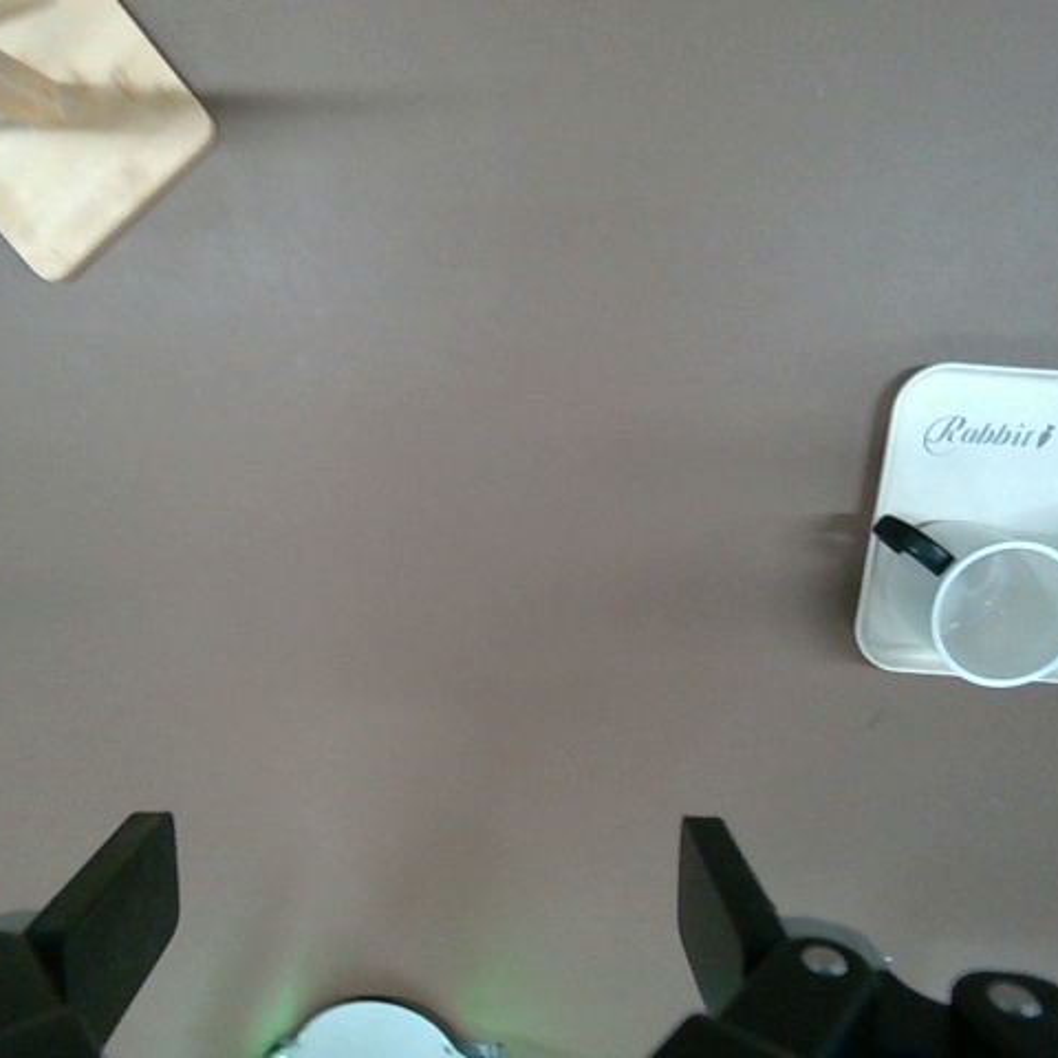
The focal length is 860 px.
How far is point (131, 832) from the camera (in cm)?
14.1
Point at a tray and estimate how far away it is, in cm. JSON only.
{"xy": [1003, 439], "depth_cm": 58.8}
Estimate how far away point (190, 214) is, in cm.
57.8
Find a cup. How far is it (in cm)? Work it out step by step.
Position in the image: (1008, 613)
Edges: (972, 681), (984, 525)
Span in pixels = √((984 - 972)² + (681 - 525)²) = 156 px
True span ≈ 10.5 cm
Distance = focal length × true span / span in pixels = 860 × 10.5 / 156 = 57.9 cm
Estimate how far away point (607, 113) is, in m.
0.554
